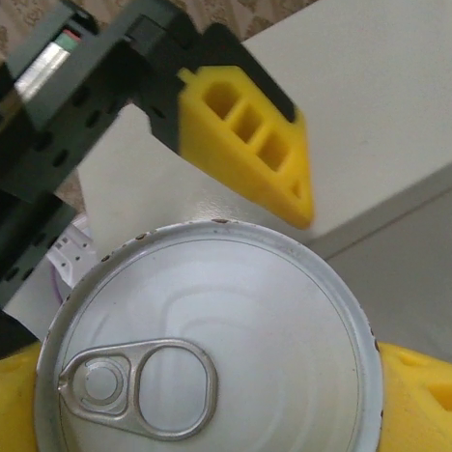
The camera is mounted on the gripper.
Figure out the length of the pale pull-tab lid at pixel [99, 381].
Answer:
34 millimeters
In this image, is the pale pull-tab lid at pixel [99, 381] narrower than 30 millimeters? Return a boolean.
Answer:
true
